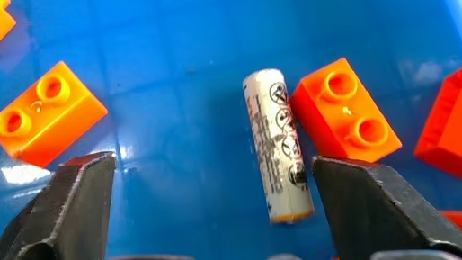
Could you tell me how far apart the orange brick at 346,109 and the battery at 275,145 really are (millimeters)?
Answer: Somewhere around 22 mm.
